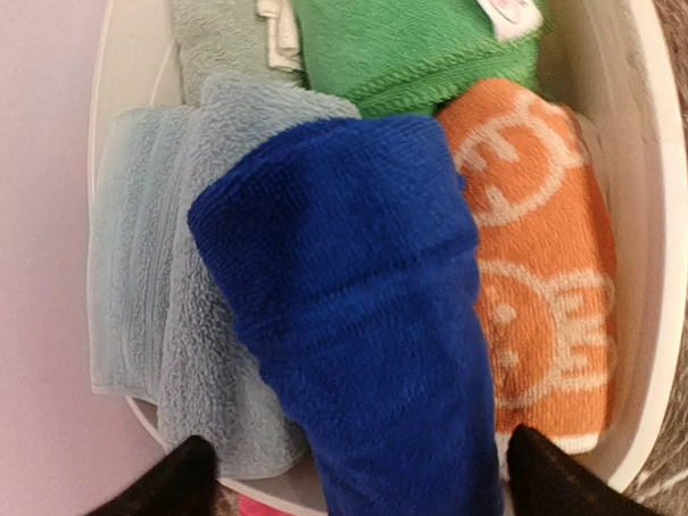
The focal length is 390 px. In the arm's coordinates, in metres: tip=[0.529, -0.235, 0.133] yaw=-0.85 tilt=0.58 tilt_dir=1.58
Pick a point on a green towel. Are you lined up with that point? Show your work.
Green towel: pixel (409, 33)
Spot straight below the gripper: (363, 456)
Offset right in the picture ≈ 0.000 m
Offset up in the picture ≈ 0.128 m
Picture right, in the arm's axes = (cos(yaw), sin(yaw)) = (cos(-0.85), sin(-0.85)) = (0.660, -0.751)
Picture up, in the arm's axes = (-sin(yaw), cos(yaw)) = (0.751, 0.660)
Move = offset right × picture right + offset up × picture up = 0.000 × (0.660, -0.751) + 0.128 × (0.751, 0.660) = (0.096, 0.084) m
Target = tip + move = (0.529, -0.235) + (0.096, 0.084) = (0.625, -0.151) m
Distance to move = √(0.096² + 0.084²) = 0.128 m
Lined up (within 0.02 m)? 0.128 ≥ 0.02, so no
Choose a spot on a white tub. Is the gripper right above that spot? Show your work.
White tub: pixel (648, 204)
Spot straight below the gripper: (363, 456)
Offset right in the picture ≈ 0.074 m
Offset up in the picture ≈ 0.066 m
Picture right, in the arm's axes = (cos(yaw), sin(yaw)) = (cos(-0.85), sin(-0.85)) = (0.660, -0.751)
Picture up, in the arm's axes = (-sin(yaw), cos(yaw)) = (0.751, 0.660)
Move = offset right × picture right + offset up × picture up = 0.074 × (0.660, -0.751) + 0.066 × (0.751, 0.660) = (0.098, -0.012) m
Target = tip + move = (0.529, -0.235) + (0.098, -0.012) = (0.627, -0.247) m
Distance to move = √(0.098² + (-0.012)²) = 0.099 m
Lined up (within 0.02 m)? 0.099 ≥ 0.02, so no
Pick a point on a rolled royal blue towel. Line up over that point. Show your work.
Rolled royal blue towel: pixel (353, 317)
Spot straight below the gripper: (363, 456)
Offset right in the picture ≈ -0.002 m
Offset up in the picture ≈ 0.038 m
Picture right, in the arm's axes = (cos(yaw), sin(yaw)) = (cos(-0.85), sin(-0.85)) = (0.660, -0.751)
Picture up, in the arm's axes = (-sin(yaw), cos(yaw)) = (0.751, 0.660)
Move = offset right × picture right + offset up × picture up = -0.002 × (0.660, -0.751) + 0.038 × (0.751, 0.660) = (0.027, 0.027) m
Target = tip + move = (0.529, -0.235) + (0.027, 0.027) = (0.556, -0.208) m
Distance to move = √(0.027² + 0.027²) = 0.038 m
Lined up before moving (within 0.02 m)? 0.038 ≥ 0.02, so no
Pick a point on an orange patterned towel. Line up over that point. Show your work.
Orange patterned towel: pixel (535, 236)
Spot straight below the gripper: (363, 456)
Offset right in the picture ≈ 0.037 m
Offset up in the picture ≈ 0.056 m
Picture right, in the arm's axes = (cos(yaw), sin(yaw)) = (cos(-0.85), sin(-0.85)) = (0.660, -0.751)
Picture up, in the arm's axes = (-sin(yaw), cos(yaw)) = (0.751, 0.660)
Move = offset right × picture right + offset up × picture up = 0.037 × (0.660, -0.751) + 0.056 × (0.751, 0.660) = (0.066, 0.009) m
Target = tip + move = (0.529, -0.235) + (0.066, 0.009) = (0.595, -0.226) m
Distance to move = √(0.066² + 0.009²) = 0.067 m
Lined up before moving (within 0.02 m)? 0.067 ≥ 0.02, so no
